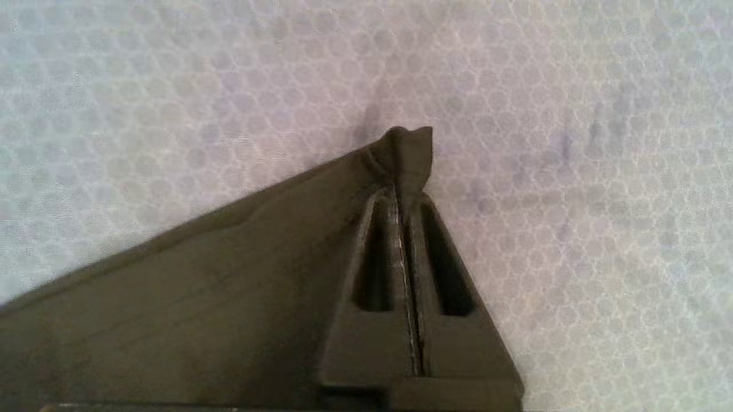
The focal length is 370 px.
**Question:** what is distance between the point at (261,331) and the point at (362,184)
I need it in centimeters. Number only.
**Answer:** 6.1

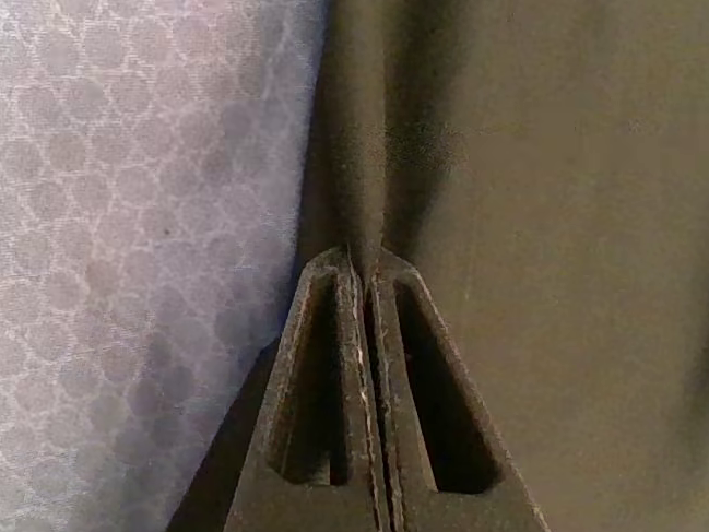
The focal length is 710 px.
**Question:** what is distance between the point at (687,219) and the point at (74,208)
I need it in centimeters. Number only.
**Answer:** 15.6

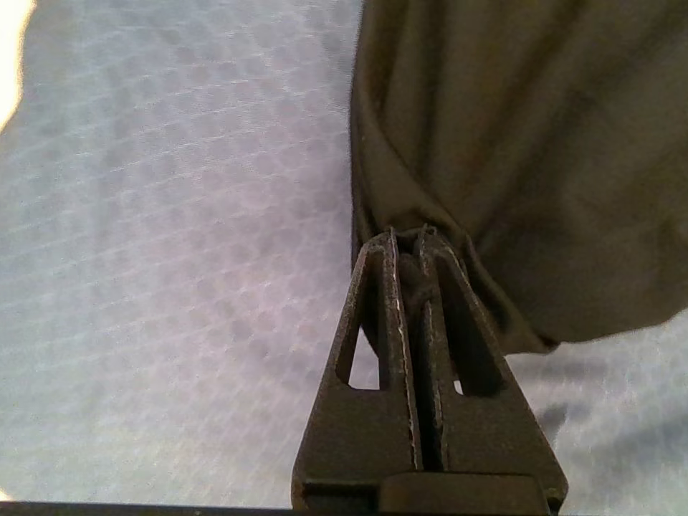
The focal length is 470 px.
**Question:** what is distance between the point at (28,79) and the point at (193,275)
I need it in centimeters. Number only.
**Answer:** 8.1

